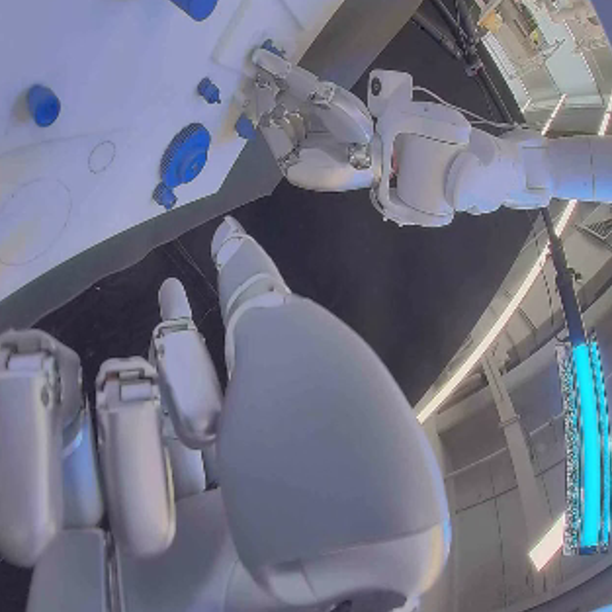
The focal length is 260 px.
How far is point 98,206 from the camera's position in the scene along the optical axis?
0.570 feet

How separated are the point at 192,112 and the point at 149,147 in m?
0.050

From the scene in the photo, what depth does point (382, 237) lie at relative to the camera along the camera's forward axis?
1075mm

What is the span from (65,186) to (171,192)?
0.422ft

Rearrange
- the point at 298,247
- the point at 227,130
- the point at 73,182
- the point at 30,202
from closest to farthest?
the point at 30,202 < the point at 73,182 < the point at 227,130 < the point at 298,247

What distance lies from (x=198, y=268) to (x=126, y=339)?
403mm

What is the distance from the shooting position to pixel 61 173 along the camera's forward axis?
0.114 m

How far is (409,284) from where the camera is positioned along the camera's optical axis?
113.9cm

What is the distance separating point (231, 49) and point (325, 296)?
0.977 m

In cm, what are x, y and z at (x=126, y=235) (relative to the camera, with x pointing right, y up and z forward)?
(-20.0, 6.9, 24.9)

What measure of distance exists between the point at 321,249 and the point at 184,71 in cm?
93.3

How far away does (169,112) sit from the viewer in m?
0.179

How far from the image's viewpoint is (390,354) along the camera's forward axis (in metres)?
1.219

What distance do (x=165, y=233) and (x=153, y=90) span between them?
228 millimetres

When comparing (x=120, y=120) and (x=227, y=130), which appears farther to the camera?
(x=227, y=130)

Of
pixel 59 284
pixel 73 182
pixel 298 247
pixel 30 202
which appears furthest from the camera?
pixel 298 247

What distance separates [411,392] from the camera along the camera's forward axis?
127.7 centimetres

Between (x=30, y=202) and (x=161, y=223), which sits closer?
(x=30, y=202)

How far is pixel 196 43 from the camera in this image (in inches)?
5.84

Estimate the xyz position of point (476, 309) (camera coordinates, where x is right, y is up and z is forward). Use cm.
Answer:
(85.4, -0.2, 119.7)

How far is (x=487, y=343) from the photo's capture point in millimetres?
2092

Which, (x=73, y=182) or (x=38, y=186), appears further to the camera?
(x=73, y=182)

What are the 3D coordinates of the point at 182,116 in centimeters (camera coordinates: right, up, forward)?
(-10.4, 14.1, 19.9)
